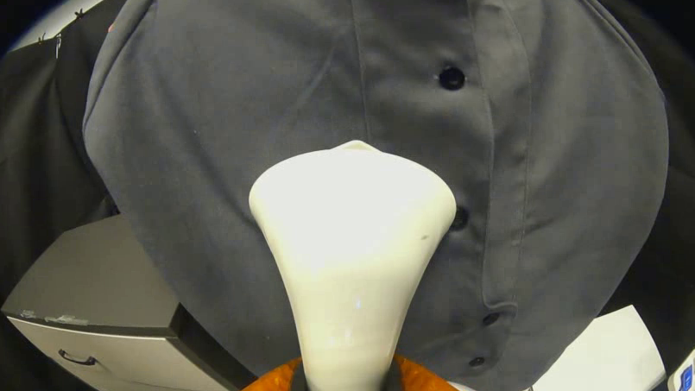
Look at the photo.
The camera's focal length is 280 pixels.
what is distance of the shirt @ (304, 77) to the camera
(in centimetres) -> 15.1 cm.
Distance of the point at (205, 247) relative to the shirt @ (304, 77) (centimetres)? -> 14.6 cm.
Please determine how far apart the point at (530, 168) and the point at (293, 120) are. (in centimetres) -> 16.2 cm.
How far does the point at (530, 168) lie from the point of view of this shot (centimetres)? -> 16.6 cm.
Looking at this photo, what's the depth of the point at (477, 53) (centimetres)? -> 13.9 cm.
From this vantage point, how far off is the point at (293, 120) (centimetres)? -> 15.8 cm.
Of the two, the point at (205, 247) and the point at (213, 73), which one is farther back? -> The point at (205, 247).
